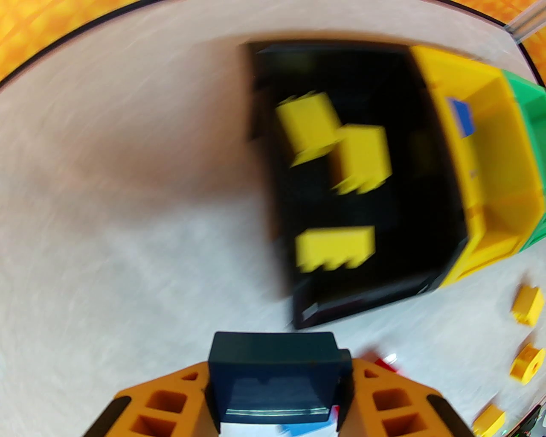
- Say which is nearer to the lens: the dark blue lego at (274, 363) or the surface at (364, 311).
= dark blue lego at (274, 363)
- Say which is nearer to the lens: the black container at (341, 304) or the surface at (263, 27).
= black container at (341, 304)
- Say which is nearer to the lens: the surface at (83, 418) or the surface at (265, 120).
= surface at (265, 120)
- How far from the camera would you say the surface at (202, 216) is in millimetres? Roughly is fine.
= 210
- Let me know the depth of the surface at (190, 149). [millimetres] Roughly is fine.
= 211
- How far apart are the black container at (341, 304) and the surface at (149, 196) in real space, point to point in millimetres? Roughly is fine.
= 159
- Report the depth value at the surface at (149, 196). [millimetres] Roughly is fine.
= 206
